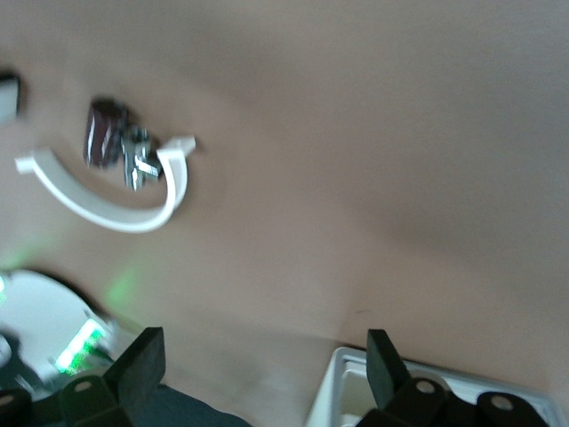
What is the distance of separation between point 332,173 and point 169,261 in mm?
245

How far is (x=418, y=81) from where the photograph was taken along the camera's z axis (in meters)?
0.233

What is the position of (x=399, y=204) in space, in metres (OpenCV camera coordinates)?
(0.098, -0.011, 0.300)

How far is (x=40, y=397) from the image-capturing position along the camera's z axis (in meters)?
0.476

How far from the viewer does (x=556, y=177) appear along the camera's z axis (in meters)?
0.254

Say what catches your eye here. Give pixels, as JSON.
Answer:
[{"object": "white curved band", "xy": [108, 209]}]

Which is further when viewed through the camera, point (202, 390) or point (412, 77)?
point (202, 390)

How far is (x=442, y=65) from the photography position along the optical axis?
0.223 m

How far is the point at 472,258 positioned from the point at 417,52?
0.196 m

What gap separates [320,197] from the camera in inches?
12.32

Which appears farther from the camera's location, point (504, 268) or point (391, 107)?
point (504, 268)

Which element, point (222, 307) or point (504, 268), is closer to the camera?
point (504, 268)

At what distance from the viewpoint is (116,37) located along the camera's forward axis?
25.9 cm

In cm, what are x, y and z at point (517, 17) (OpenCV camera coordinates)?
(13.4, -11.6, 19.9)

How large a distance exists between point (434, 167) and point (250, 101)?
15.3cm

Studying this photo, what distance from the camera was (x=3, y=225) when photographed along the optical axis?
457 mm

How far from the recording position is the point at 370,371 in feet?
0.476

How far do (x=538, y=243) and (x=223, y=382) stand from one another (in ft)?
1.828
